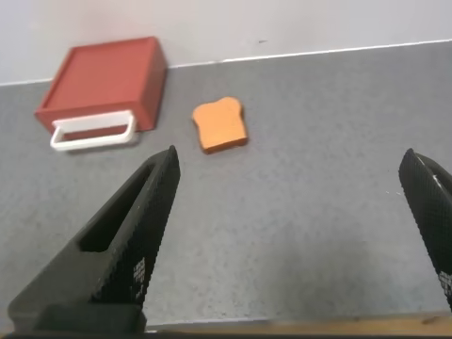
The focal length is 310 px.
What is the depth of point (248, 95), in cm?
63.4
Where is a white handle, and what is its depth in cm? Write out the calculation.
Location: (87, 122)
Endpoints: (52, 136), (135, 125)
Size in the image = sqrt((135 - 52)**2 + (136 - 125)**2) = 84 px
Actual size ~ 15.5 cm
Depth = focal length * actual size / size in the image = 310 * 15.5 / 84 = 57.2 cm
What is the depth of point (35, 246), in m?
0.475
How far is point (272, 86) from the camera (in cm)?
64.5
